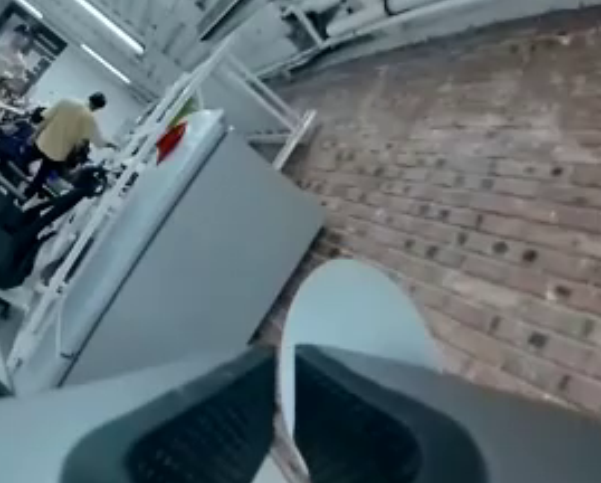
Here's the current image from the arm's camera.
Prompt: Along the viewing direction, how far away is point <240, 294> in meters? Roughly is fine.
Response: 1.1 m.

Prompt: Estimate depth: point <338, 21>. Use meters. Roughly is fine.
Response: 1.5 m.

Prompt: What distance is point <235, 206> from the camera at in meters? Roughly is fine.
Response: 1.0 m.

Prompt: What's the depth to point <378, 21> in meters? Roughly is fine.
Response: 1.4 m.

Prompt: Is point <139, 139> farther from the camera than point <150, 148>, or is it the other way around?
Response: Point <139, 139>.

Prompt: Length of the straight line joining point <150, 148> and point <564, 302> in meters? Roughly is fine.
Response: 1.5 m.

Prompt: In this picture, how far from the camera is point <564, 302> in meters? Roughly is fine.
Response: 0.6 m.

